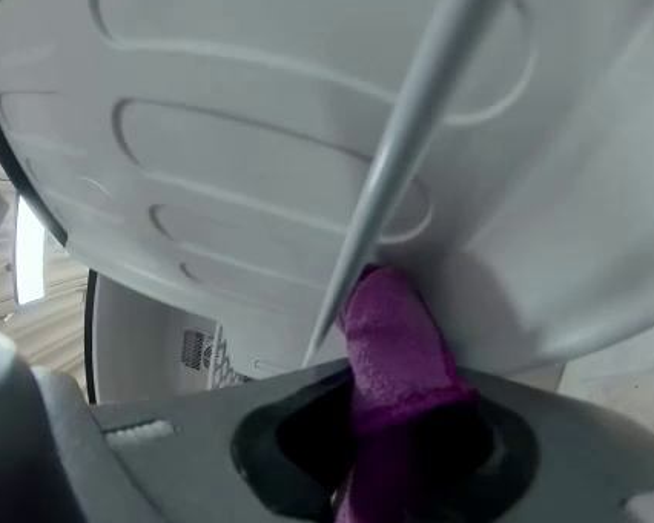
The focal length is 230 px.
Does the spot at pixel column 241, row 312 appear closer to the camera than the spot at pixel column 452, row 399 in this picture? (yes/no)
no

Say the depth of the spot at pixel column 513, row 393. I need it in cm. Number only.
5.8

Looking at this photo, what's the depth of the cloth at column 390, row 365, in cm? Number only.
7.8

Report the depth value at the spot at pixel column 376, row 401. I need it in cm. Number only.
7.4

